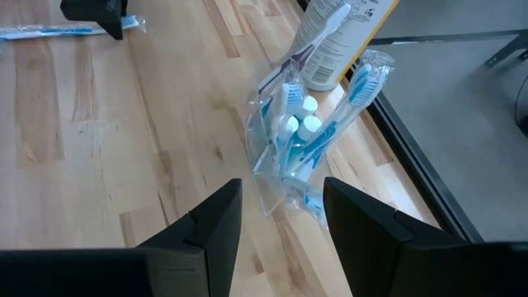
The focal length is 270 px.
**On which side, left or right, of the fingers is the toothbrush at column 299, row 57?**
right

**How deep is the toothbrush at column 299, row 57 relative to the fingertips, in the gripper's pointing direction? No need to be exact.**
25 centimetres

**In the wrist camera image, does the gripper need to move up or down to point straight at the toothbrush at column 299, row 57?**
up

